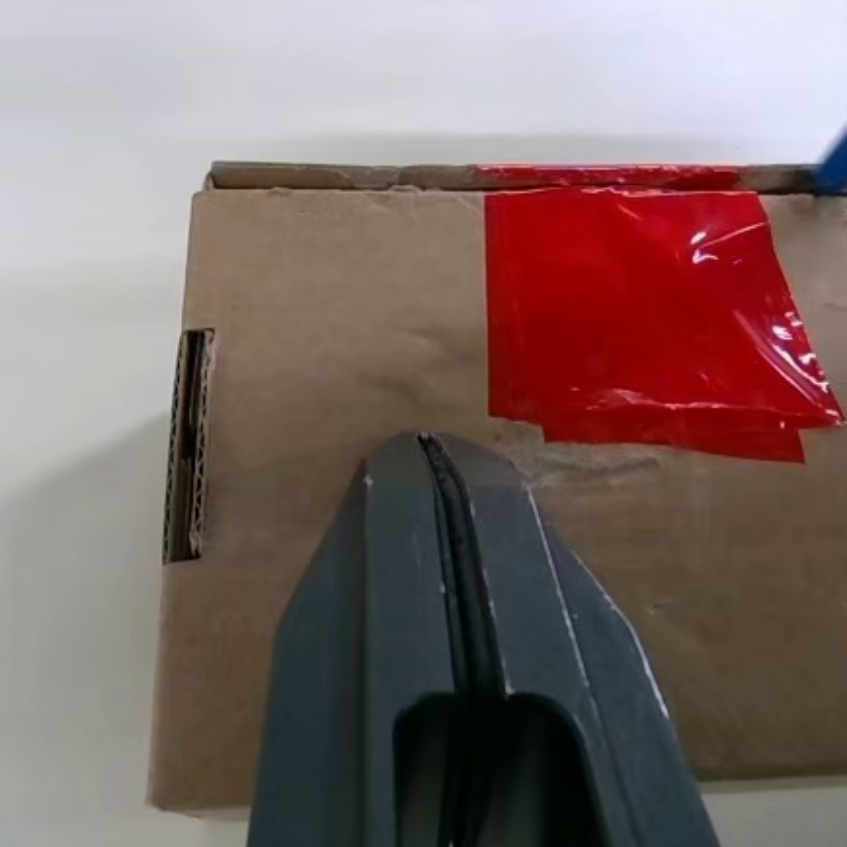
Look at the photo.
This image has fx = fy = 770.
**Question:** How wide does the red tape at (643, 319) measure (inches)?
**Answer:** 1.9 inches

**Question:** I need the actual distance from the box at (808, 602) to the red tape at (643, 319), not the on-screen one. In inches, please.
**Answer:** 1.8 inches

